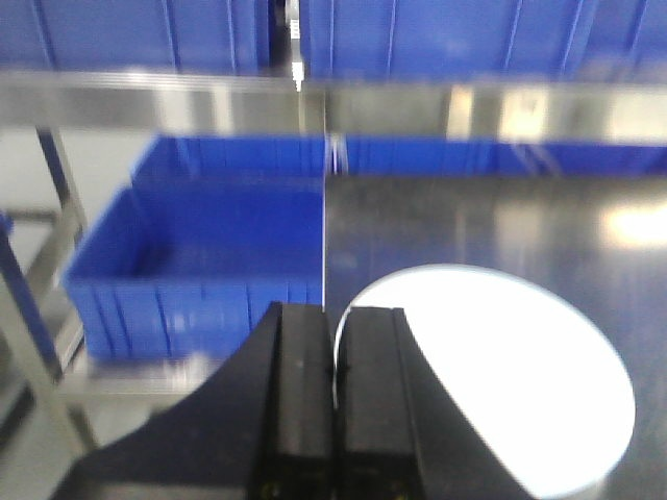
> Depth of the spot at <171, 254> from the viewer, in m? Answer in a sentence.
The spot at <171, 254> sits about 1.189 m away.
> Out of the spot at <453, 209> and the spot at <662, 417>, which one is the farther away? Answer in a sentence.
It's the spot at <453, 209>.
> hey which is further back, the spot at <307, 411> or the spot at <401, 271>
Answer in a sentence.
The spot at <401, 271>, it's more distant.
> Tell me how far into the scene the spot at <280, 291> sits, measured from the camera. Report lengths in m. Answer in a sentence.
The spot at <280, 291> sits about 0.867 m away.
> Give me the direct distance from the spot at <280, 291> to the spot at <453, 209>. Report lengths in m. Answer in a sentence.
They're about 0.410 m apart.
